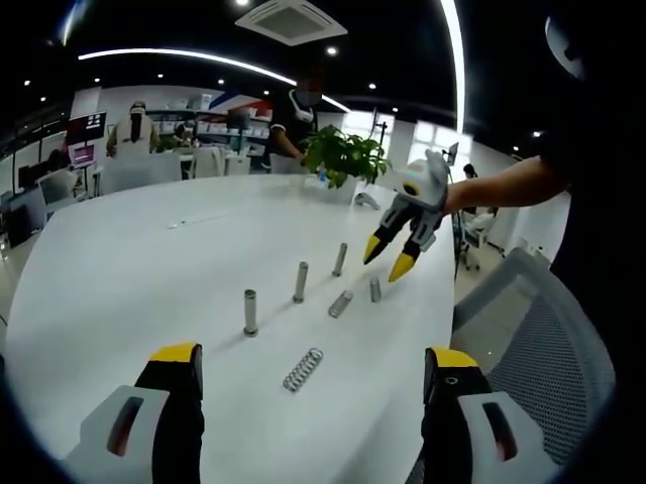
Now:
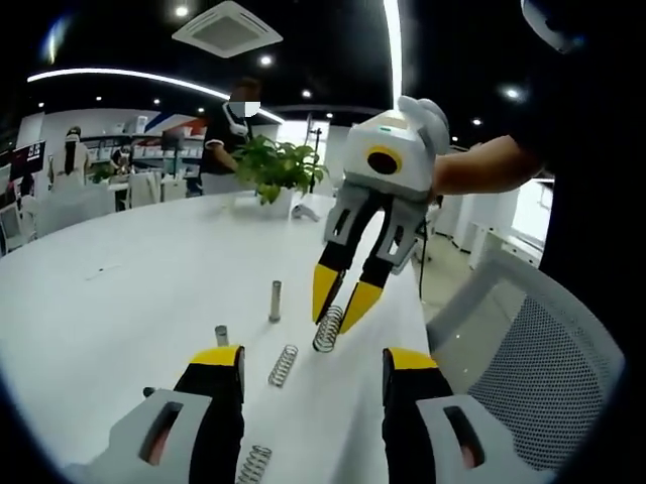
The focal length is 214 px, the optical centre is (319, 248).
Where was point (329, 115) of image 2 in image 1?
[395, 109]
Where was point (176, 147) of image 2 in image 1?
[241, 126]
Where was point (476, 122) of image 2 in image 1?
[536, 134]
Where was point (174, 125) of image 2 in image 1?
[239, 105]
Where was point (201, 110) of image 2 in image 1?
[266, 93]
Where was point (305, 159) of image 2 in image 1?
[371, 152]
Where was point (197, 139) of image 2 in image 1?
[262, 120]
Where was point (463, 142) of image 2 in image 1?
[522, 152]
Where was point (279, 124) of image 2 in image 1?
[345, 113]
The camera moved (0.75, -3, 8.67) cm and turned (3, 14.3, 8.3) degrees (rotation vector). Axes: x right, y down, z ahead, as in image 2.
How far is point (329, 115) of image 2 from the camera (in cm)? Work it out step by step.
Match in image 1: (395, 109)
Lens distortion: too large to triangulate
Depth by eye ≈ 442.9 cm
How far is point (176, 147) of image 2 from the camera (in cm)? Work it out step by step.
Match in image 1: (241, 126)
Lens distortion: too large to triangulate
Depth by eye ≈ 276.5 cm
